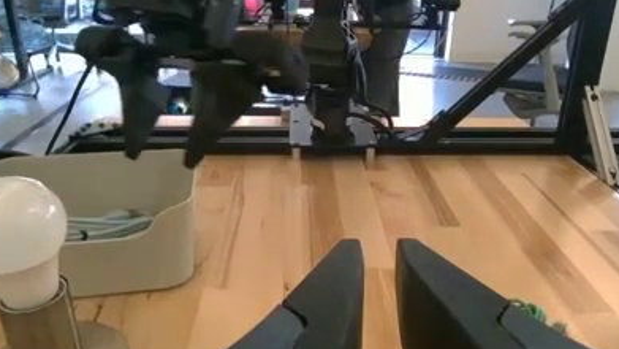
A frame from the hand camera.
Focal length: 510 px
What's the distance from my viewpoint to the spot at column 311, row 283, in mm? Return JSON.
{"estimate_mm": 83}
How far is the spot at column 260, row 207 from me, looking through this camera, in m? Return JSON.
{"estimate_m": 0.59}
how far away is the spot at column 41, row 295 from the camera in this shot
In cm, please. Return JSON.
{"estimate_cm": 30}
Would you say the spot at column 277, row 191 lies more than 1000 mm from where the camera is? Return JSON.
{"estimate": false}
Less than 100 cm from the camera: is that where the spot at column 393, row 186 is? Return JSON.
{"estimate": true}
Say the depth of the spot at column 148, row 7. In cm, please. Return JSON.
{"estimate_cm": 35}
